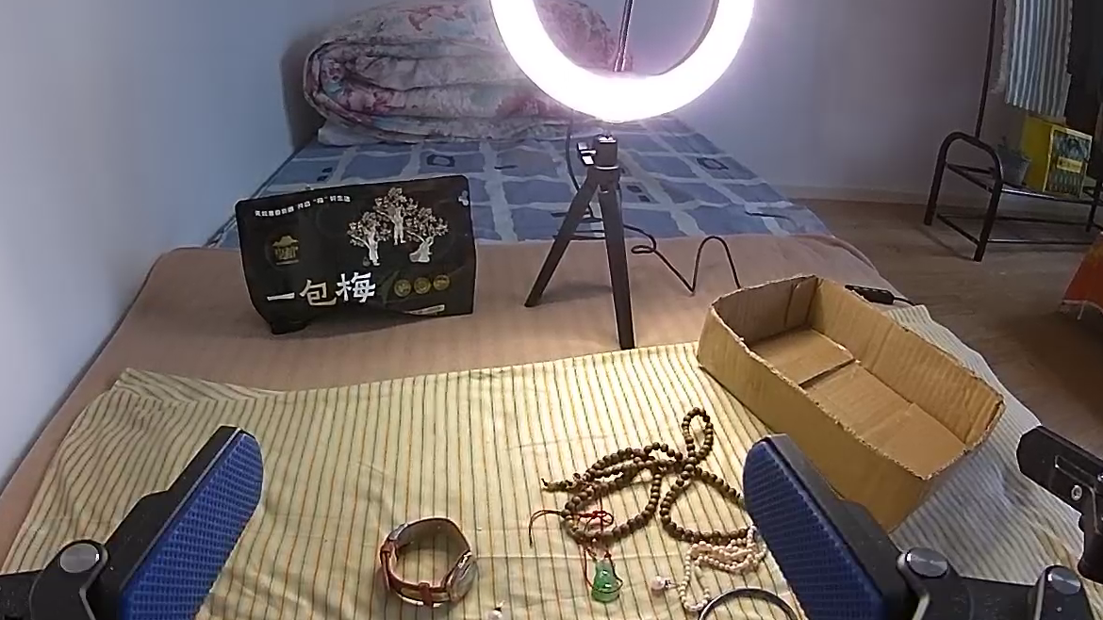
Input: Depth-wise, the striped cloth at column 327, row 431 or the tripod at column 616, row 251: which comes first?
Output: The striped cloth.
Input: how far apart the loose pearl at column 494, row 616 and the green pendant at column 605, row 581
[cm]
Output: 7.3 cm.
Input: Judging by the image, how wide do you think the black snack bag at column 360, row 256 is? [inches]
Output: 4.9 in.
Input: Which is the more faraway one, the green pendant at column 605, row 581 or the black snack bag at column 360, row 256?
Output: The black snack bag.
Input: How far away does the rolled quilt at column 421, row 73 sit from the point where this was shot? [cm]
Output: 124.0 cm.
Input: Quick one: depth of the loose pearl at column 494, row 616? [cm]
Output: 30.0 cm.
